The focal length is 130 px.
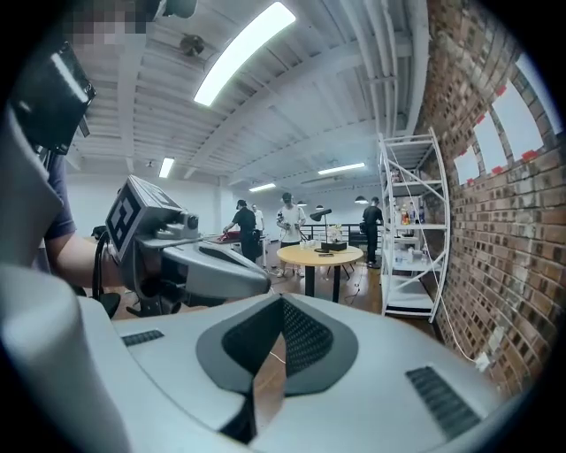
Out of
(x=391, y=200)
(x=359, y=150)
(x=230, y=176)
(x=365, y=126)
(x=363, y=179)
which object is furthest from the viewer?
(x=230, y=176)

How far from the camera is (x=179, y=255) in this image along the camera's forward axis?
0.315ft

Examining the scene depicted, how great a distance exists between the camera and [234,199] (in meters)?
5.034

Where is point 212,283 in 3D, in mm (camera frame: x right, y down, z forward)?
(-57, 49, 97)

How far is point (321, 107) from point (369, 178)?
10.469 ft

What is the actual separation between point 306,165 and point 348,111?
211.5 cm

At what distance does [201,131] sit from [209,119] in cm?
43.4

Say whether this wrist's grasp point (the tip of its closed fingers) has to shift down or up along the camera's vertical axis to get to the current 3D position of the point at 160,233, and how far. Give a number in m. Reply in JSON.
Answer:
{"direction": "up", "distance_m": 0.045}

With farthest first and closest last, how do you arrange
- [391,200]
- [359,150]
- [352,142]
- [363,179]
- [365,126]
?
[363,179]
[359,150]
[352,142]
[365,126]
[391,200]

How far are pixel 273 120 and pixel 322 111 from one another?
0.881 m

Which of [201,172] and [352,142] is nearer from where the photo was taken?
[352,142]

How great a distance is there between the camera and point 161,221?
0.108 metres

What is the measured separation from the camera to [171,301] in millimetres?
105

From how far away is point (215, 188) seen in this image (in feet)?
14.829

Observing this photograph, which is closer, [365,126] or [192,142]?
[365,126]

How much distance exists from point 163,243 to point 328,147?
3.016 meters

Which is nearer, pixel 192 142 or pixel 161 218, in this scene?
pixel 161 218

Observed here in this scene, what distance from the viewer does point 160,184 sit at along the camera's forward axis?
3.239 metres

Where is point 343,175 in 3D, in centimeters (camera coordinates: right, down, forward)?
(206.4, -164.7, 412.6)

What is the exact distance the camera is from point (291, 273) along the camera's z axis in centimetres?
253.0

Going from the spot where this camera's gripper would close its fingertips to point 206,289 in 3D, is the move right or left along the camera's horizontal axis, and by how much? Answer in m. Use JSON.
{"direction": "left", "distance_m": 0.056}

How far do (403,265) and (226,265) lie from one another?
160.4 cm

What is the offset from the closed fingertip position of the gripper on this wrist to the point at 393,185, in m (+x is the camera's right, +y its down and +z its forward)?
(1.086, -0.434, 0.948)

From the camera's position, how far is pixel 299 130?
7.880 feet

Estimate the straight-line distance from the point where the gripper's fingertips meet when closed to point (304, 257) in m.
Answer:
1.217

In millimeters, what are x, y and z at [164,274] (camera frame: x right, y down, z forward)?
(-109, 47, 96)

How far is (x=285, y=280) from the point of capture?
2.272 meters
